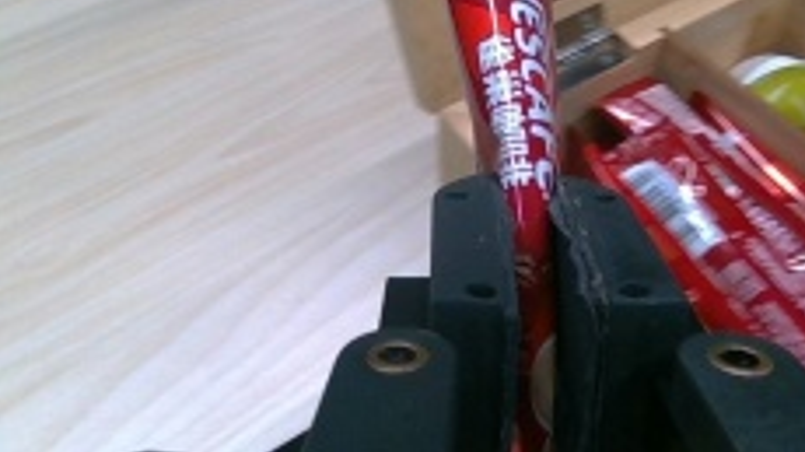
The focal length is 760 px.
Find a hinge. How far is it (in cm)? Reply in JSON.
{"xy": [589, 47], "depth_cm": 24.2}
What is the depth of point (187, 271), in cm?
27.6
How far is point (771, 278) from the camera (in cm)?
18.7
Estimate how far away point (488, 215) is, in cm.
9.6
